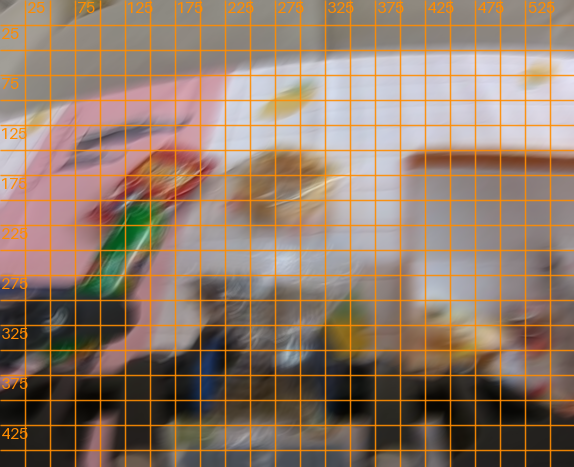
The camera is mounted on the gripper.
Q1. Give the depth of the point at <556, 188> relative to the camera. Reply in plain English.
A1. The point at <556, 188> appears at a camera distance of 0.254 m.

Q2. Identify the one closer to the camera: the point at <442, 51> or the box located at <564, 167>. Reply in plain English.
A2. Looking at the point at <442, 51> and the box located at <564, 167>, the camera sits closer to the box located at <564, 167>.

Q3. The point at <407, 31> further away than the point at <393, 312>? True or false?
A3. true

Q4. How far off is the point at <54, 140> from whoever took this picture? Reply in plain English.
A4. In camera coordinates, the point at <54, 140> has a depth of 0.575 m.

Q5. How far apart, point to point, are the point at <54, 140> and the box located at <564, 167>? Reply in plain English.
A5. Measured in 3D, the distance from the point at <54, 140> to the box located at <564, 167> is 0.628 m.

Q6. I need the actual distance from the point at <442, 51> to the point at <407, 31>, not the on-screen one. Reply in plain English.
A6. The vector from the point at <442, 51> to the point at <407, 31> has a length of 0.078 m.

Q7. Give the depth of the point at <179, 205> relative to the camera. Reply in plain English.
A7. The estimated depth of the point at <179, 205> from the camera is 0.425 m.

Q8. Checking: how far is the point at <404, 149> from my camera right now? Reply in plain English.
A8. Along the camera's viewing axis, the point at <404, 149> is 0.425 m out.

